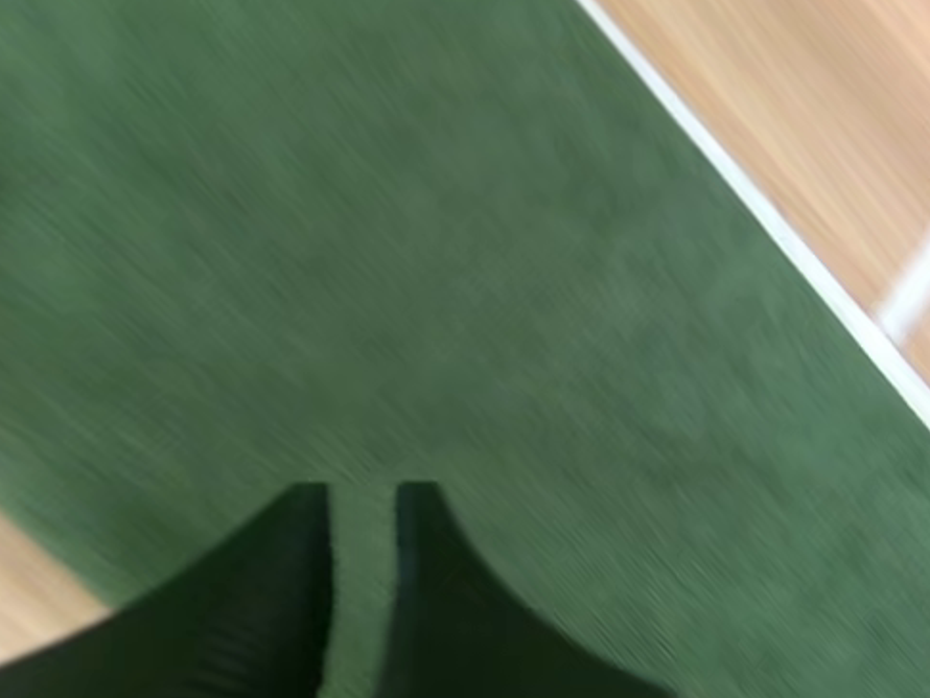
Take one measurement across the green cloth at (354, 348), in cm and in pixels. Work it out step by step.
Real size ≈ 21.0 cm
Endpoints: (90, 585), (646, 88)
Apparent size = √((646 - 90)² + (585 - 88)²) = 746 px
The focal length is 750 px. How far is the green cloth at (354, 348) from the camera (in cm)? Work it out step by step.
Depth = focal length · real size / apparent size = 750 · 21.0 / 746 = 21.1 cm
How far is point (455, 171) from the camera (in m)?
0.215
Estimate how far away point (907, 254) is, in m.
0.253
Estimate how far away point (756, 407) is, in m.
0.224
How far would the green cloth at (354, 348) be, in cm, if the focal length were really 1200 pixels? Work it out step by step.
Depth = focal length · real size / apparent size = 1200 · 21.0 / 746 = 33.8 cm
